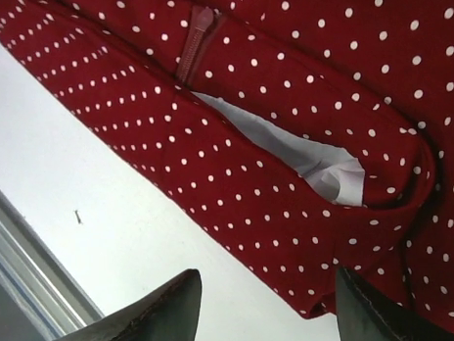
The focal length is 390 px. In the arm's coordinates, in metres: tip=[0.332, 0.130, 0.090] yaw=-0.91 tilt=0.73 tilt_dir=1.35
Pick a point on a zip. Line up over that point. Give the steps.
Zip: pixel (201, 32)
Spot straight below the gripper: (310, 243)
Offset right in the picture ≈ -0.067 m
Offset up in the picture ≈ 0.095 m
Picture right, in the arm's axes = (cos(yaw), sin(yaw)) = (cos(-0.91), sin(-0.91)) = (0.614, -0.790)
Picture up, in the arm's axes = (-sin(yaw), cos(yaw)) = (0.790, 0.614)
Move = offset right × picture right + offset up × picture up = -0.067 × (0.614, -0.790) + 0.095 × (0.790, 0.614) = (0.034, 0.111) m
Goal = tip + move = (0.332, 0.130) + (0.034, 0.111) = (0.366, 0.241) m
Distance to move = √(0.034² + 0.111²) = 0.116 m
Already lined up (within 0.02 m)? 0.116 ≥ 0.02, so no
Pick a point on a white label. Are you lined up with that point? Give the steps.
White label: pixel (333, 174)
Spot straight below the gripper: (310, 243)
Offset right in the picture ≈ 0.007 m
Offset up in the picture ≈ 0.031 m
Picture right, in the arm's axes = (cos(yaw), sin(yaw)) = (cos(-0.91), sin(-0.91)) = (0.614, -0.790)
Picture up, in the arm's axes = (-sin(yaw), cos(yaw)) = (0.790, 0.614)
Move = offset right × picture right + offset up × picture up = 0.007 × (0.614, -0.790) + 0.031 × (0.790, 0.614) = (0.029, 0.014) m
Goal = tip + move = (0.332, 0.130) + (0.029, 0.014) = (0.361, 0.144) m
Distance to move = √(0.029² + 0.014²) = 0.032 m
Lined up (within 0.02 m)? 0.032 ≥ 0.02, so no
